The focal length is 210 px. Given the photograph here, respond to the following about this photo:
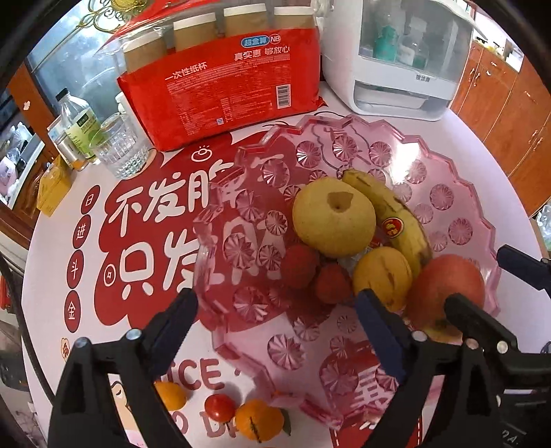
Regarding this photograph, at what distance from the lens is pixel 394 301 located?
13.3 centimetres

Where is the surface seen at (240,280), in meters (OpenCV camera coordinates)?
(-0.024, 0.034, 0.150)

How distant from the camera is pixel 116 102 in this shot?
284mm

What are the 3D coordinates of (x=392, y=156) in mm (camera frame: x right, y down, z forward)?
(131, -85, 197)

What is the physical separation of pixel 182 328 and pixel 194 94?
26.4 centimetres

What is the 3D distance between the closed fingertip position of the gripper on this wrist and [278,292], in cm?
3.6

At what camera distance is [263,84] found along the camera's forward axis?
237 mm

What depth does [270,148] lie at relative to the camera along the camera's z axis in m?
0.187

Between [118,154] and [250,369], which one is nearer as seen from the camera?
[250,369]

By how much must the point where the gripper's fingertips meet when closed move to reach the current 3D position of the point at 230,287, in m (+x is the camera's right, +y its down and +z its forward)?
(-0.030, 0.002, 0.008)

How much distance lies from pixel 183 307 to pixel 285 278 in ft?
0.290

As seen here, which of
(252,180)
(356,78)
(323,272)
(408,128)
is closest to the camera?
(323,272)

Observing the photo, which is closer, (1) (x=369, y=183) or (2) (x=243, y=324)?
(2) (x=243, y=324)

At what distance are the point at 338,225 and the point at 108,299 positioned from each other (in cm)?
26.8

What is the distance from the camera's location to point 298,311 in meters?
0.161

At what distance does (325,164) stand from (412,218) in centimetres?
10.4

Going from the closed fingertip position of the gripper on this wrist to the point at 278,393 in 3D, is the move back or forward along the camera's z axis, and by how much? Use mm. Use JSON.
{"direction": "back", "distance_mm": 36}

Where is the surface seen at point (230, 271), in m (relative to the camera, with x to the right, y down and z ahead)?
(-0.031, 0.026, 0.146)

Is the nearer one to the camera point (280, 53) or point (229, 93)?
point (280, 53)

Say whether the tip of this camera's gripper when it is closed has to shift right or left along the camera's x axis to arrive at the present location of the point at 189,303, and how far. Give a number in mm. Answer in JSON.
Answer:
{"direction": "left", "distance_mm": 41}

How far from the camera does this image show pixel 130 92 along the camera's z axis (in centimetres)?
18.0

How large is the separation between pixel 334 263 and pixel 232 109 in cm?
24.4

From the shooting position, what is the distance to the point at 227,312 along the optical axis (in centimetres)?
12.4

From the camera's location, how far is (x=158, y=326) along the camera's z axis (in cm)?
7.1

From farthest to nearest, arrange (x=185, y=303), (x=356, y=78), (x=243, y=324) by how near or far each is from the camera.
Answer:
(x=356, y=78), (x=243, y=324), (x=185, y=303)

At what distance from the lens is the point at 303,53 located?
0.205 meters

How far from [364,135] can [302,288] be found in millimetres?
172
